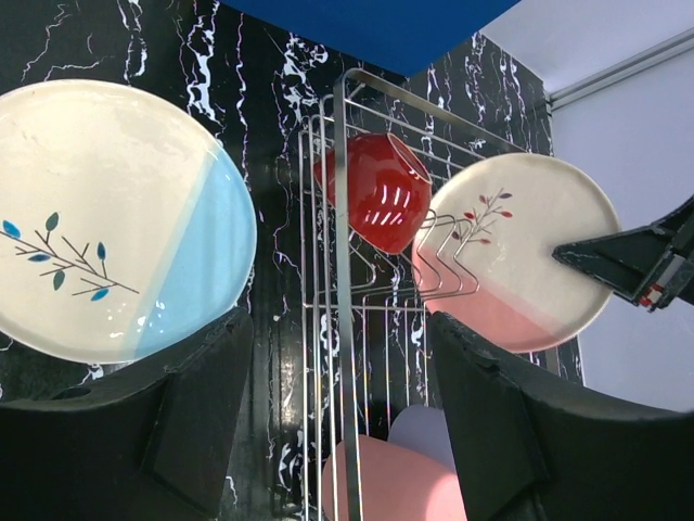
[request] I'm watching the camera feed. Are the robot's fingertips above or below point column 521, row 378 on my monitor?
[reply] Above
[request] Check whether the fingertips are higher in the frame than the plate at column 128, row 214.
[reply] No
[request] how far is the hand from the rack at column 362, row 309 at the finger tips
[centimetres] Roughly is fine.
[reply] 31 cm
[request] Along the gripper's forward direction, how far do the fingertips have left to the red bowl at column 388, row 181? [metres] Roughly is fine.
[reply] 0.19 m
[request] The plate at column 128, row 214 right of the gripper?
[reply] No
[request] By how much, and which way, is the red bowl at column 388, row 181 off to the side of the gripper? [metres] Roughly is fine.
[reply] 0.03 m to the right
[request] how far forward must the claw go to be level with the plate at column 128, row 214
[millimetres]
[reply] 148 mm
